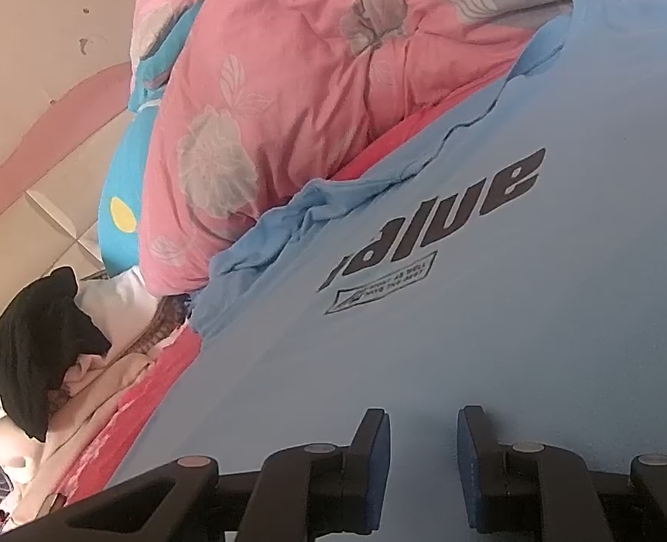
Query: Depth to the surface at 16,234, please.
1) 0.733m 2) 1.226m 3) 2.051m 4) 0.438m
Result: 2) 1.226m
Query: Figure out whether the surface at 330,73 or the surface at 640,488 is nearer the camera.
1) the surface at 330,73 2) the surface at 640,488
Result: 2) the surface at 640,488
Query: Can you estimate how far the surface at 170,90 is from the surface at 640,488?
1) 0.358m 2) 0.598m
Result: 2) 0.598m
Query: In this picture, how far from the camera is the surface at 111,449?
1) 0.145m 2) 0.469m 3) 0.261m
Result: 2) 0.469m
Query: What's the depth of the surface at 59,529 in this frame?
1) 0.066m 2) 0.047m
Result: 1) 0.066m
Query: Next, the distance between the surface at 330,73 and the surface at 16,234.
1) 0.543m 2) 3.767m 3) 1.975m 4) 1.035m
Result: 4) 1.035m
